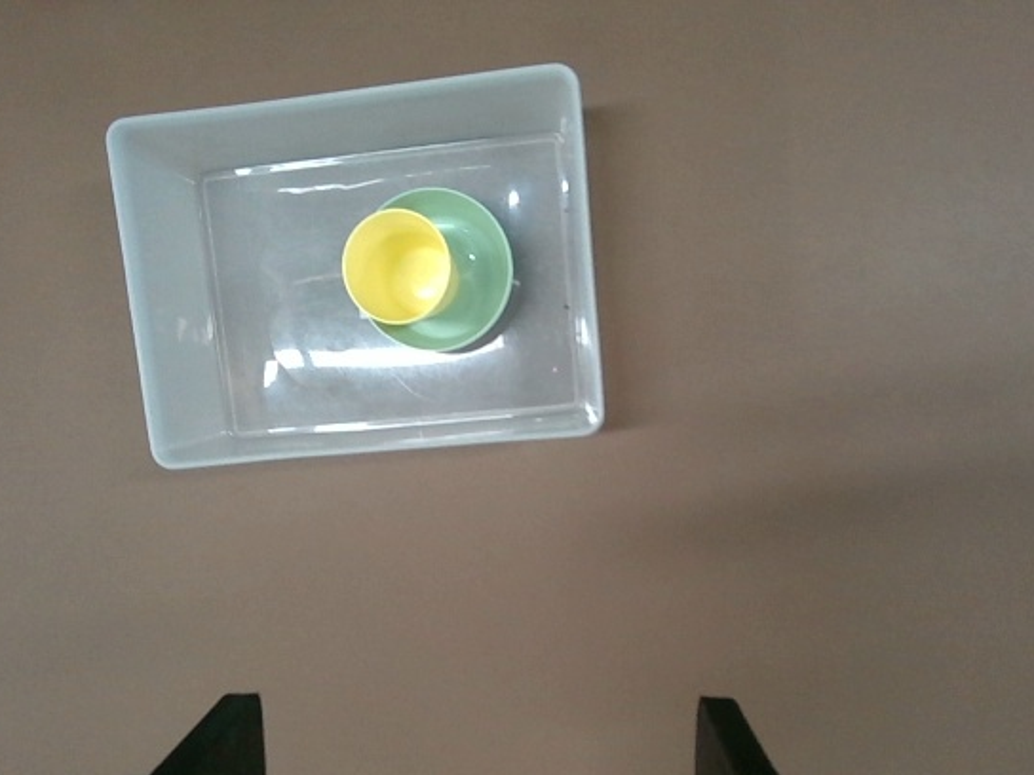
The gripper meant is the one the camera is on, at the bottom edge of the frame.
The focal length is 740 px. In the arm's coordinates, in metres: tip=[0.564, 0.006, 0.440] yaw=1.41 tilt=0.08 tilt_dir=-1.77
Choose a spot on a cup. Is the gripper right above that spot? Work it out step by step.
Cup: at (398, 263)
Going straight down, the gripper lands at: (555, 493)
Gap right in the image: about -0.104 m
Gap up in the image: about 0.175 m
Image right, in the arm's axes = (cos(yaw), sin(yaw)) = (cos(1.41), sin(1.41)) = (0.160, 0.987)
Image up, in the arm's axes = (-sin(yaw), cos(yaw)) = (-0.987, 0.160)
Move = gap right * image right + gap up * image up = -0.104 * (0.160, 0.987) + 0.175 * (-0.987, 0.160) = (-0.189, -0.075) m
Goal = tip + move = (0.564, 0.006) + (-0.189, -0.075) = (0.375, -0.069) m
Distance to move = sqrt((-0.189)^2 + (-0.075)^2) = 0.203 m
Lined up (within 0.02 m)? 0.203 >= 0.02, so no
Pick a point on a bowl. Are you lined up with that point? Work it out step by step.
Bowl: at (479, 285)
Going straight down, the gripper lands at: (555, 493)
Gap right in the image: about -0.050 m
Gap up in the image: about 0.161 m
Image right, in the arm's axes = (cos(yaw), sin(yaw)) = (cos(1.41), sin(1.41)) = (0.160, 0.987)
Image up, in the arm's axes = (-sin(yaw), cos(yaw)) = (-0.987, 0.160)
Move = gap right * image right + gap up * image up = -0.050 * (0.160, 0.987) + 0.161 * (-0.987, 0.160) = (-0.167, -0.024) m
Goal = tip + move = (0.564, 0.006) + (-0.167, -0.024) = (0.397, -0.018) m
Distance to move = sqrt((-0.167)^2 + (-0.024)^2) = 0.169 m
Lined up (within 0.02 m)? 0.169 >= 0.02, so no
